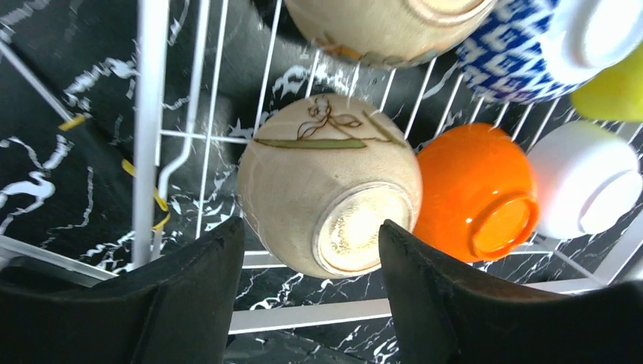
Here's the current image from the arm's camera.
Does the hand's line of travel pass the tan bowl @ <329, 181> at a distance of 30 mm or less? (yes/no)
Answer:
Yes
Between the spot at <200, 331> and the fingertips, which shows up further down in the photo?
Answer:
In the photo, the spot at <200, 331> appears further down.
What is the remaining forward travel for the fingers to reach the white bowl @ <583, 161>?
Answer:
Around 95 mm forward.
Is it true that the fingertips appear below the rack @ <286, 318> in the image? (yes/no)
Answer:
No.
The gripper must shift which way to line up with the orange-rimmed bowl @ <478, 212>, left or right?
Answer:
Hmm, right.
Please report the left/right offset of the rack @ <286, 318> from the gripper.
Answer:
It's 15 mm left.
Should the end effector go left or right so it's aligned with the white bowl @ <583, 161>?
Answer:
Going by the photo, right.
